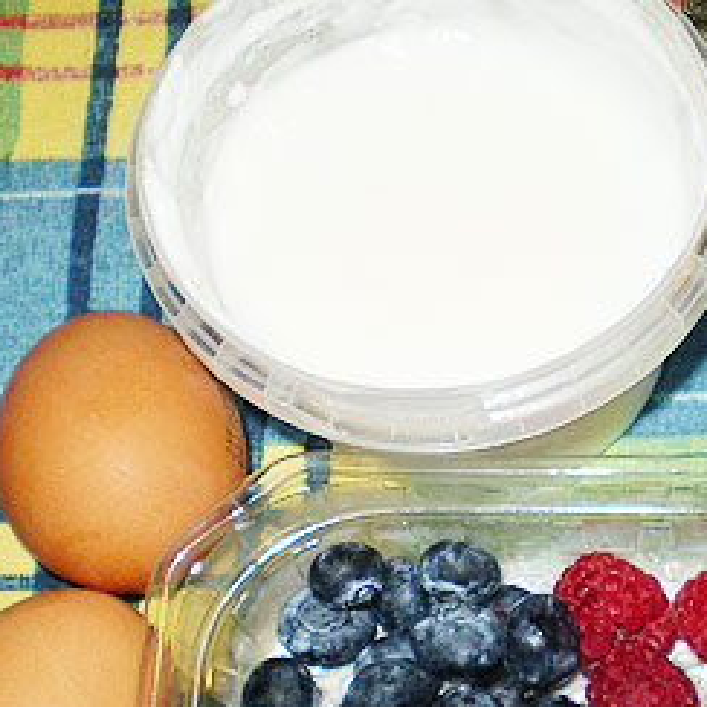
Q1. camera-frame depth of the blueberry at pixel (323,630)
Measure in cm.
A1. 37.0cm

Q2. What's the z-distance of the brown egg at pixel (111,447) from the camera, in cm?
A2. 36.9cm

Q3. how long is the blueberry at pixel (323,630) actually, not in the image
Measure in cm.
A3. 1.7cm

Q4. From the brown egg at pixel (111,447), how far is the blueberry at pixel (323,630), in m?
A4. 0.049m

